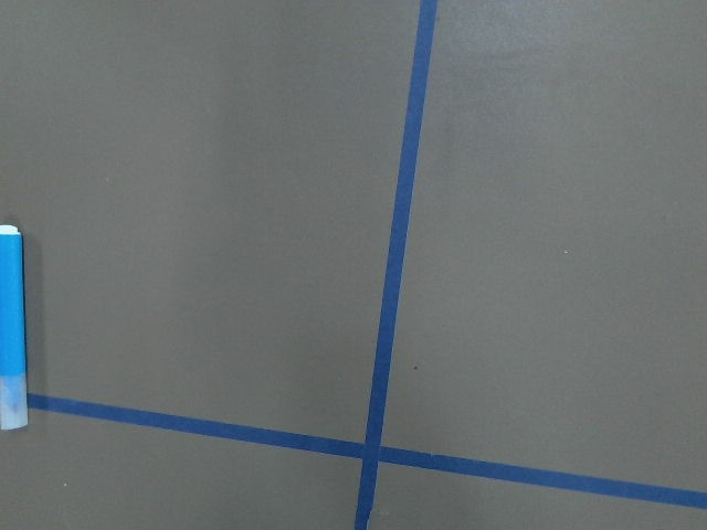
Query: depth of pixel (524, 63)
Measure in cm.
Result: Roughly 30.6 centimeters.
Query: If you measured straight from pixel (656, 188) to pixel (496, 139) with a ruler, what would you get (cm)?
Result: Roughly 9.8 centimeters.
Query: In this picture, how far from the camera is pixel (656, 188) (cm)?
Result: Roughly 30.2 centimeters.
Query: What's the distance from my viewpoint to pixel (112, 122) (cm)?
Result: Roughly 33.3 centimeters.
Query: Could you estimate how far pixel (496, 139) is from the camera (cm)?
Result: Roughly 31.0 centimeters.
